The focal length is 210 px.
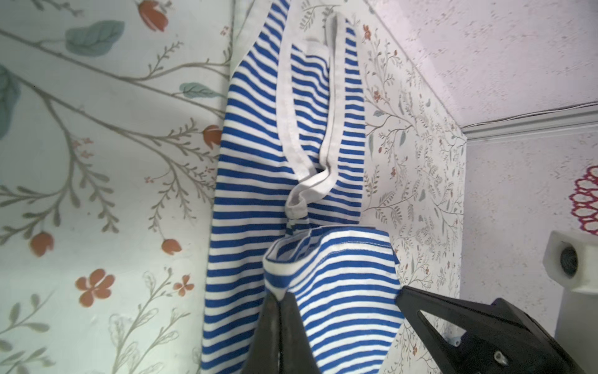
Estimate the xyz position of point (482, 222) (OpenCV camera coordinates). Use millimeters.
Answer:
(542, 95, 567)

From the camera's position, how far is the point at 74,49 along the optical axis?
10.7 cm

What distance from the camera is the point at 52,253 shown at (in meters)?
0.102

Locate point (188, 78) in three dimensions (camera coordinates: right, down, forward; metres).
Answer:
(-0.062, -0.066, 0.139)

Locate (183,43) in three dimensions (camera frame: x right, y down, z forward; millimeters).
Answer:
(-65, -87, 138)

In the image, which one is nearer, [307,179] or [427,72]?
[307,179]

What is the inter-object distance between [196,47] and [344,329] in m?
0.208

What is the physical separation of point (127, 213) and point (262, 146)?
0.314 feet

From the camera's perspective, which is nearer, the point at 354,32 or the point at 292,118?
the point at 292,118

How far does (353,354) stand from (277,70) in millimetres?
214

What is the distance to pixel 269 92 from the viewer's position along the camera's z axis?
0.172m

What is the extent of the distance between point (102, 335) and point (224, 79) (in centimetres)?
16.2

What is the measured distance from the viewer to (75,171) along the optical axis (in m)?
0.107

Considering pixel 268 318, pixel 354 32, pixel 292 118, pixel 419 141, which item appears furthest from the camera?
pixel 419 141

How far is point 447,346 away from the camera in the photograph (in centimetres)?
16.8

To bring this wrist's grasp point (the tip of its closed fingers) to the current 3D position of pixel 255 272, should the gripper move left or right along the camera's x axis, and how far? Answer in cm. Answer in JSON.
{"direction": "left", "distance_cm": 2.0}

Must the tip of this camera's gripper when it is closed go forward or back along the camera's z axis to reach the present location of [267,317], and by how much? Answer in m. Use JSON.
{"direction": "back", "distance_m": 0.018}

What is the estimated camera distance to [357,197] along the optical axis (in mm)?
239

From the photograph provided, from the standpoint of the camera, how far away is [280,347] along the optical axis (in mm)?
71

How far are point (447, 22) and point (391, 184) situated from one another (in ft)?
0.871

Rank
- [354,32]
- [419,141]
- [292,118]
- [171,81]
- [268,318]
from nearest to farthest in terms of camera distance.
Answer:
1. [268,318]
2. [171,81]
3. [292,118]
4. [354,32]
5. [419,141]

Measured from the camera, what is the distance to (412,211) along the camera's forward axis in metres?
0.337

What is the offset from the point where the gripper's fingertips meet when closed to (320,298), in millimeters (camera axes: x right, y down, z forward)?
(24, 16, 38)

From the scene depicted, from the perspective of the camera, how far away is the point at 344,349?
14.5 centimetres

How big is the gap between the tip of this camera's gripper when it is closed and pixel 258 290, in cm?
7.5

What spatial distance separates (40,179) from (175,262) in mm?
75
